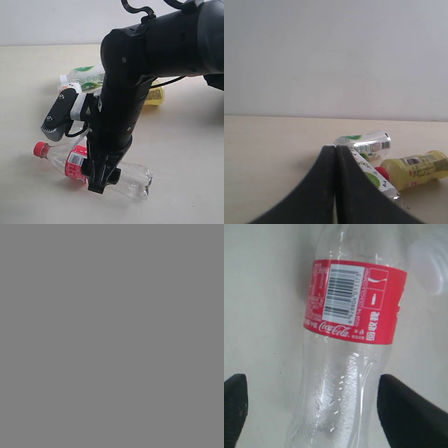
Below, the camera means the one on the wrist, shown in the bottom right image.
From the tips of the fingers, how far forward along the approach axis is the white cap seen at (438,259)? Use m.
Roughly 0.051 m
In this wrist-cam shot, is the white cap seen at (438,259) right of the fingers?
Yes
